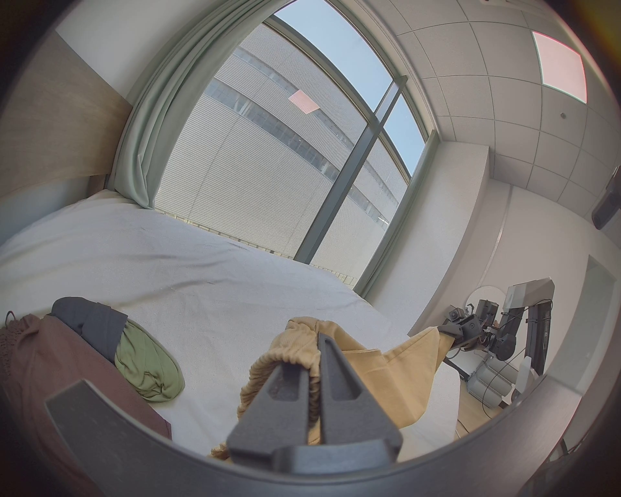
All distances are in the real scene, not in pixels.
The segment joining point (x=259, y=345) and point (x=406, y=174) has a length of 2.44 m.
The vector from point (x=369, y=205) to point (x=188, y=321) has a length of 1.90 m.
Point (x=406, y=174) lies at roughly 1.94 m from the camera.
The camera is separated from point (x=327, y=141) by 1.34 m.
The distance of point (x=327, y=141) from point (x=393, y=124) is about 1.01 m.
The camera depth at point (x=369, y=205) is 1.82 m.
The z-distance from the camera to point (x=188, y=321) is 0.32 m.
